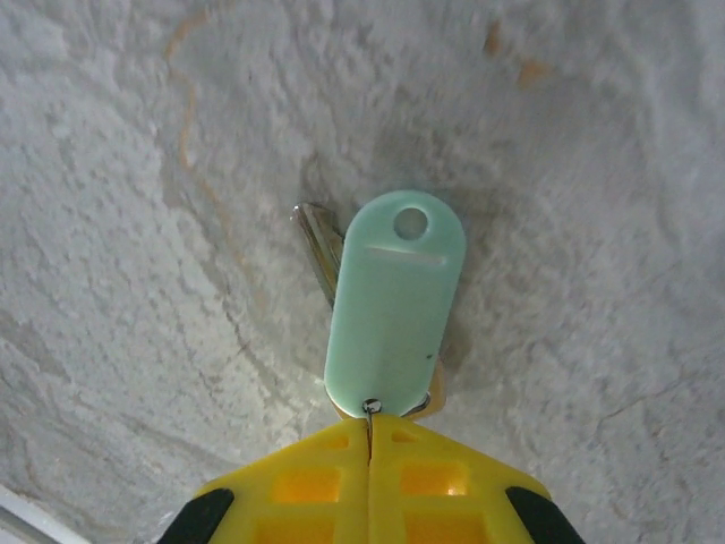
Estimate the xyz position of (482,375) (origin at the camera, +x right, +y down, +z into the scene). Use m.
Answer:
(0.025, 0.022, 0.095)

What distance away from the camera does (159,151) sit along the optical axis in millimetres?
79

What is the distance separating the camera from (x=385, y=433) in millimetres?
82

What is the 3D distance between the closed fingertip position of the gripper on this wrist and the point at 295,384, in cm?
2.1

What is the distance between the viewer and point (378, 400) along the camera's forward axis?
9.1 cm

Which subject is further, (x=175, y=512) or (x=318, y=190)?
(x=175, y=512)

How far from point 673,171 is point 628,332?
0.032 m

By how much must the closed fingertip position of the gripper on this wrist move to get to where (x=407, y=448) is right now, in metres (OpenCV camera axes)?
(0.006, -0.005, -0.017)

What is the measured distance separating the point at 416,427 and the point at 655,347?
5.1cm

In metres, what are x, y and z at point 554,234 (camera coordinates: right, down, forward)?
(0.035, -0.007, 0.080)

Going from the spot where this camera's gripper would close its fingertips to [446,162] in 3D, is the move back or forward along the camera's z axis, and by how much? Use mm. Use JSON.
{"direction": "back", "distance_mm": 17}

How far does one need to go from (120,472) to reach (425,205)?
0.109 metres

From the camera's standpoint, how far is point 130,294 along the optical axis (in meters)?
0.093

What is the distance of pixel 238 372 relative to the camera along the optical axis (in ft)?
0.328

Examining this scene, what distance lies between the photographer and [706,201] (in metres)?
0.075

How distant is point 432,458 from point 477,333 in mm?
28

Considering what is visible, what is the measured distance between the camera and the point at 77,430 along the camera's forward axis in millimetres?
113

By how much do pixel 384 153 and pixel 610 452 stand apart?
0.086 meters

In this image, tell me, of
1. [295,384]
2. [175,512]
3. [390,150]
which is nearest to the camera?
[390,150]

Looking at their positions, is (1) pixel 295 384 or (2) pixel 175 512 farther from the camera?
(2) pixel 175 512

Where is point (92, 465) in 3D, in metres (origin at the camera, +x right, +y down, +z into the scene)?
(-0.074, 0.052, 0.118)

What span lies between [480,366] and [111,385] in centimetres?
8.6

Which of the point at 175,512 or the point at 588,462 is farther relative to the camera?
the point at 175,512

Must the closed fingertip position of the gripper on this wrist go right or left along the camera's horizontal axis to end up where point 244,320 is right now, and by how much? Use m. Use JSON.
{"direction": "left", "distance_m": 0.026}

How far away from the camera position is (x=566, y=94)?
0.070 meters

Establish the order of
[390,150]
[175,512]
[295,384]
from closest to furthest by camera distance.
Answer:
[390,150] → [295,384] → [175,512]

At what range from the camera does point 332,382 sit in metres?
0.091
